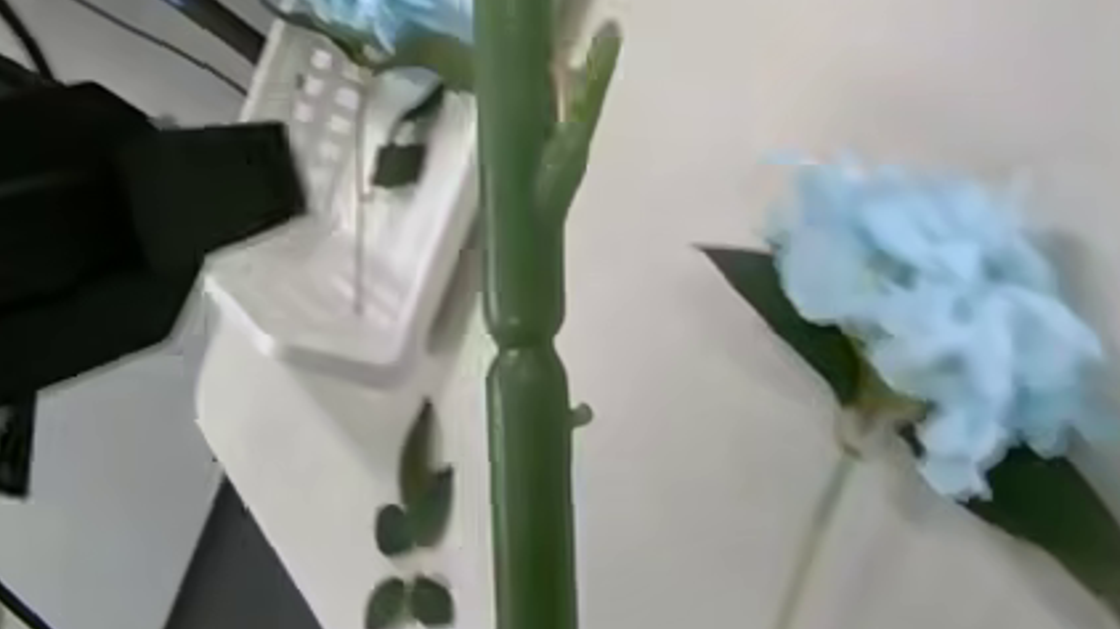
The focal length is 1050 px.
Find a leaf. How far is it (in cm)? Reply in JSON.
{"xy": [837, 362], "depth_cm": 41.0}
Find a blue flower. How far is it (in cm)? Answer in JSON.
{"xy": [948, 298], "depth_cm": 36.6}
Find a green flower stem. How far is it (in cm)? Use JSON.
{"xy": [824, 510], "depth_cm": 46.3}
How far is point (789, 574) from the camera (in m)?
0.467
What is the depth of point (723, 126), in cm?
59.0
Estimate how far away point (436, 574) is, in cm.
68.1
